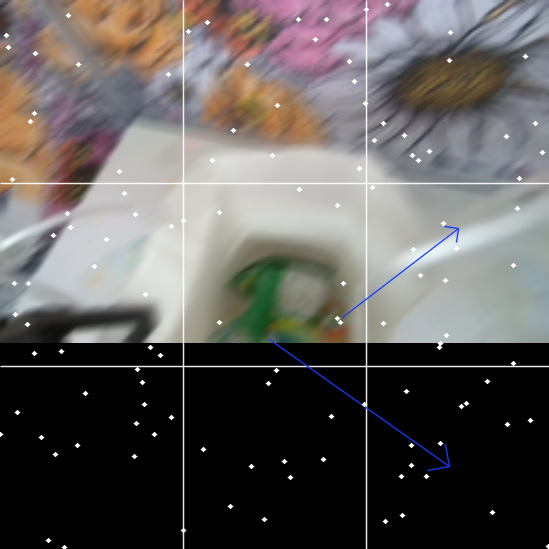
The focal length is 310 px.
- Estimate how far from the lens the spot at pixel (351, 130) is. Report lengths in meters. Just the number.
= 0.552
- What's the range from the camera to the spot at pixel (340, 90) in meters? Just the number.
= 0.492
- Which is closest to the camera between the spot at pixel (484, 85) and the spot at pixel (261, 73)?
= spot at pixel (484, 85)
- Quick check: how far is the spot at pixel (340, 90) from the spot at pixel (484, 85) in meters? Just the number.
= 0.159
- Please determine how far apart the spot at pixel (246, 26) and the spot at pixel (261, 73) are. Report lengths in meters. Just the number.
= 0.076
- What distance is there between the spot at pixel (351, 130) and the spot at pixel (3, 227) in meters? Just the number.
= 0.493
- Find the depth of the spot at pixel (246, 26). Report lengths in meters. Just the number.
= 0.461
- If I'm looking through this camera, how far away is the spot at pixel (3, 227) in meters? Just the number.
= 0.151
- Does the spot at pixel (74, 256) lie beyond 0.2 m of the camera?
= yes
